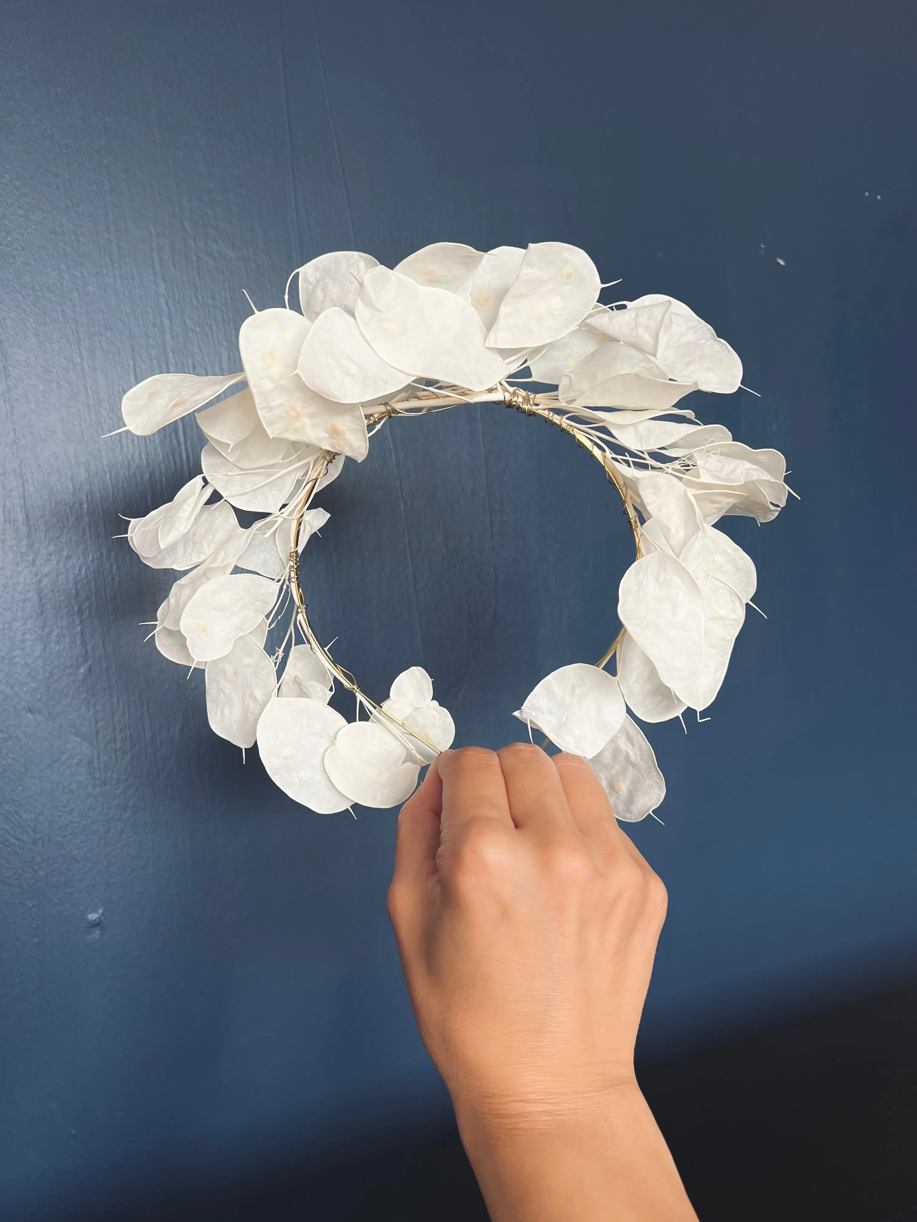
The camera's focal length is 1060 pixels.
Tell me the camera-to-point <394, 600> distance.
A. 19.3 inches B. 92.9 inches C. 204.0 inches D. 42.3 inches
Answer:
A. 19.3 inches
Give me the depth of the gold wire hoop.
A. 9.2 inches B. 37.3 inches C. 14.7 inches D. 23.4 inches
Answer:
C. 14.7 inches
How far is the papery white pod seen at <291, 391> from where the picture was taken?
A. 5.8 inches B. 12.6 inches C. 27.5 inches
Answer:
B. 12.6 inches
